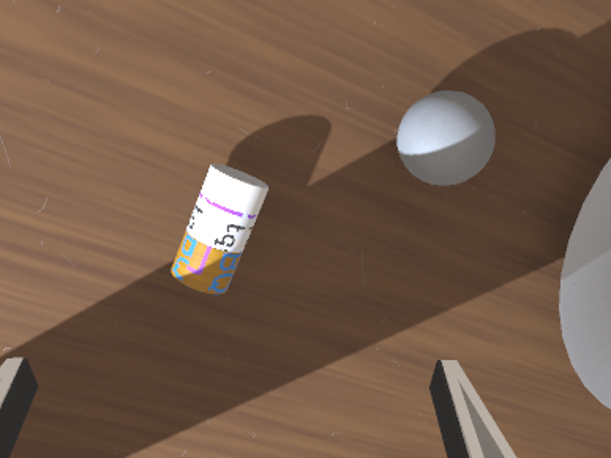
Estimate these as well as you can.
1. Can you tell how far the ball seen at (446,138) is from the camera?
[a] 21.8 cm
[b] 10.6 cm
a
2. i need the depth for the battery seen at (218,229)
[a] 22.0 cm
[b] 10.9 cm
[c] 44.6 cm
a
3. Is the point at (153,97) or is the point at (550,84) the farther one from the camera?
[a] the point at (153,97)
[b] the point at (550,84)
b
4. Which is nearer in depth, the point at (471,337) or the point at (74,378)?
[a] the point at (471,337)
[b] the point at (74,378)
b
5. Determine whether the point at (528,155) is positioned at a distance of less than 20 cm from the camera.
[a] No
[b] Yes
a
